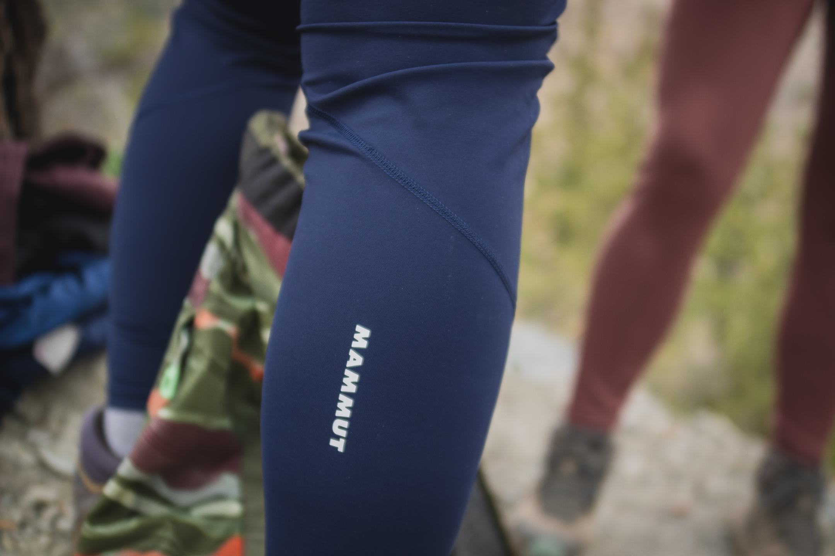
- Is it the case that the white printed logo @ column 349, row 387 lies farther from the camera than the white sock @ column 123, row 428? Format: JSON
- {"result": false}
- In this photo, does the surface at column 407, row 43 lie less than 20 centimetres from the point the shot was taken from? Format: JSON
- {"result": false}
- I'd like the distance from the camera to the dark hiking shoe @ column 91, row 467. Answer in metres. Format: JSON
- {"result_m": 0.587}
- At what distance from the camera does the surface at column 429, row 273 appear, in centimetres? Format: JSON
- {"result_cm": 41.7}
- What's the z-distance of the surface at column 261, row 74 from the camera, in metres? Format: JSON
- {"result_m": 0.577}
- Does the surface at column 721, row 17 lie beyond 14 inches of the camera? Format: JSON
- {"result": true}
